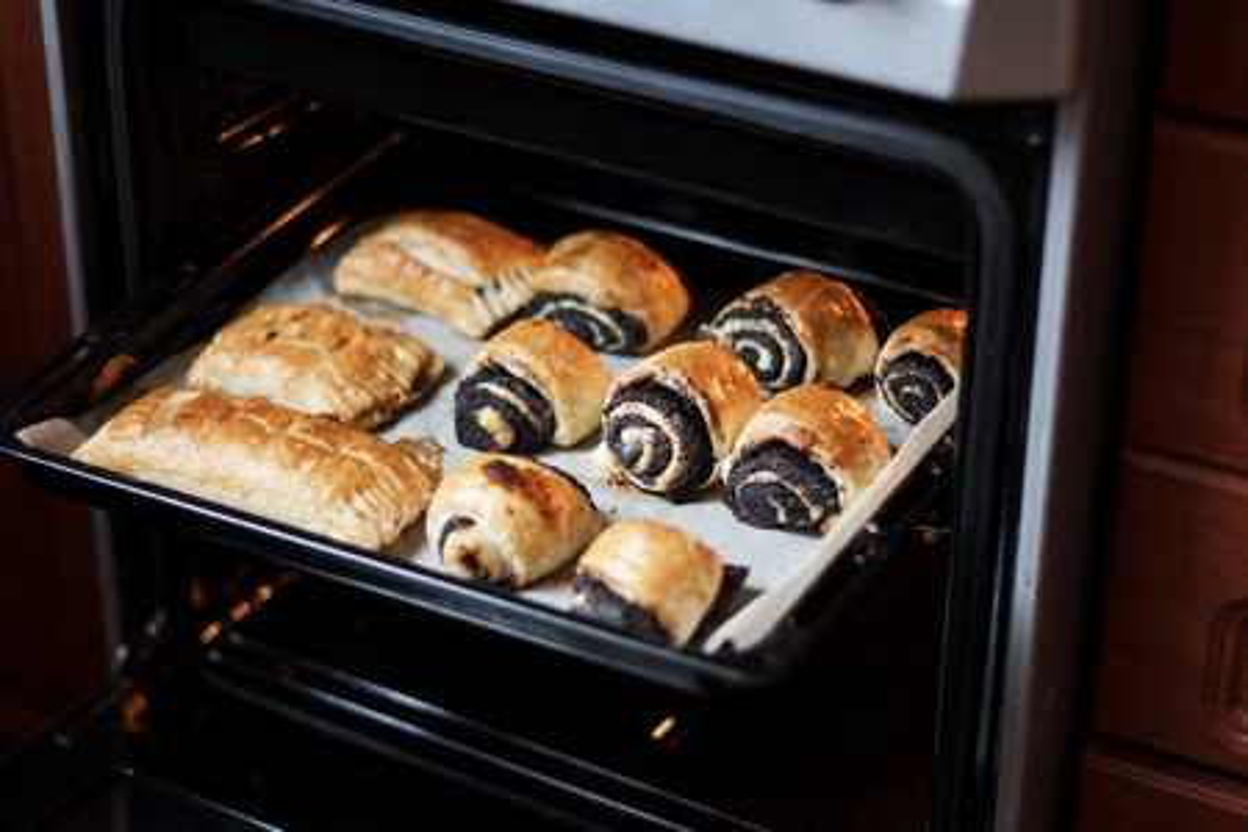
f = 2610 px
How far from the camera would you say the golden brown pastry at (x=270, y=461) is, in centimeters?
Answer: 120.6cm
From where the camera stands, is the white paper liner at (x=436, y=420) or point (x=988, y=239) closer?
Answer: point (x=988, y=239)
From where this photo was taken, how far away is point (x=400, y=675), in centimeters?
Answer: 135.7cm
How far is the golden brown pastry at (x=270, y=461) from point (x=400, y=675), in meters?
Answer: 0.195m
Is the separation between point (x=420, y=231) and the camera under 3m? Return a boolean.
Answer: true
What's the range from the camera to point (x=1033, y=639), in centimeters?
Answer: 110.5cm
